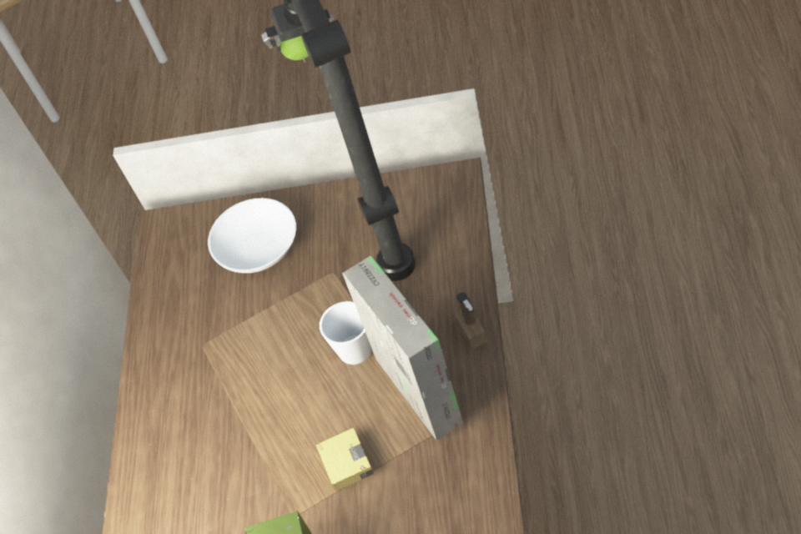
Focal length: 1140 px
Given the box at x=345, y=459 and the bowl at x=252, y=235, return the one closer to the camera. Answer: box
For this image, determine the depth of point x=307, y=533. Give it in feet. Leave out the unit. Answer: 5.9
What's farther from the viewpoint: point x=127, y=268 or point x=225, y=267? Answer: point x=127, y=268
camera to the cup at x=345, y=329 distance pls
Give it in feet. Leave out the unit. Answer: 6.9
Estimate the distance from the camera to point x=163, y=156. Give it in feet. Leave out the unit. Answer: 7.7
Could you estimate how far point x=440, y=247 is from the camera (feet)? Leave out the unit. Answer: 7.2
I need to know: is point x=357, y=332 over 10 feet from the camera? Answer: no
